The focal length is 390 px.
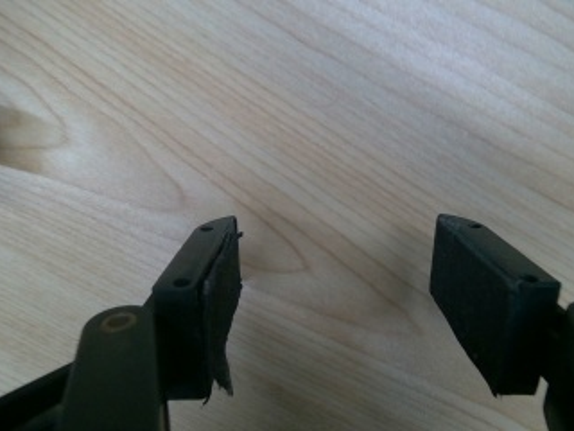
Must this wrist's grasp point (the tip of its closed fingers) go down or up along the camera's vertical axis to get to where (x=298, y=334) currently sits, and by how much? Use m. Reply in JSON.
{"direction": "down", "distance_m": 0.030}

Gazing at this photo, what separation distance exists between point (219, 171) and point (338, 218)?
0.119ft

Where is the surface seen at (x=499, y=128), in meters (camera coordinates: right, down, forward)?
(0.061, -0.025, 0.109)

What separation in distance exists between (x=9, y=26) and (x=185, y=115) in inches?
2.02

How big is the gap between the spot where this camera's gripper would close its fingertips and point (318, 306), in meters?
0.022

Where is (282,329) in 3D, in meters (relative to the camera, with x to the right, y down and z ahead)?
(-0.001, 0.034, 0.117)

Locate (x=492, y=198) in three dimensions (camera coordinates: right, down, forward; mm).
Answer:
(60, -5, 111)

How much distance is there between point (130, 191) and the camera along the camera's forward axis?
0.367ft

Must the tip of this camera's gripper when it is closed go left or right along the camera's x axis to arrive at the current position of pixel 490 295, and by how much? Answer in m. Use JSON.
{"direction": "right", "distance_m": 0.024}

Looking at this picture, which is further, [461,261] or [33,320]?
[33,320]

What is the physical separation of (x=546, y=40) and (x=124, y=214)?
129 mm

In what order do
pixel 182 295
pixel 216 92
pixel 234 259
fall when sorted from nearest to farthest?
pixel 182 295
pixel 234 259
pixel 216 92

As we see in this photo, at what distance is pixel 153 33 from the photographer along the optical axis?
10.6cm

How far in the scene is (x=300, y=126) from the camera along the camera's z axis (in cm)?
10.9

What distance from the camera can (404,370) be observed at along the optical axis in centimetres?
11.9

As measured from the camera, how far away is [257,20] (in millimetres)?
106

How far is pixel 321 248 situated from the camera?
114 mm

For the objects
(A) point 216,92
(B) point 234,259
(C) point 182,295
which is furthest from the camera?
(A) point 216,92

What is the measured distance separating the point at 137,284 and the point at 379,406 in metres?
0.083

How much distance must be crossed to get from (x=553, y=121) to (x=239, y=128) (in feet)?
0.295

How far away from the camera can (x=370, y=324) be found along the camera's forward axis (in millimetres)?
117

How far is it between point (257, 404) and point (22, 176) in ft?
0.313

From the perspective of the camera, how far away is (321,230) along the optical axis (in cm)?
11.3

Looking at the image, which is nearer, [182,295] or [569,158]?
[182,295]

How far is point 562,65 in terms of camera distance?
106mm

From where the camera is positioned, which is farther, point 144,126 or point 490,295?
point 144,126

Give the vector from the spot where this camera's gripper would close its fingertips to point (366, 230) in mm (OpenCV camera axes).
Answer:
(9, -2, 1)
